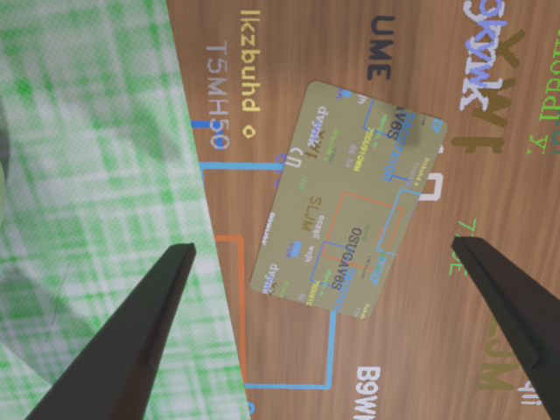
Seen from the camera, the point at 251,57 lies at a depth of 10.7 cm.
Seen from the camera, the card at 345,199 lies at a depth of 11.9 cm.
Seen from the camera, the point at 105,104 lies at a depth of 11.1 cm.
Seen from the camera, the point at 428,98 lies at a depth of 11.0 cm.
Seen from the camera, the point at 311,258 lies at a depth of 12.5 cm.
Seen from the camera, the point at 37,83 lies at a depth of 10.9 cm.
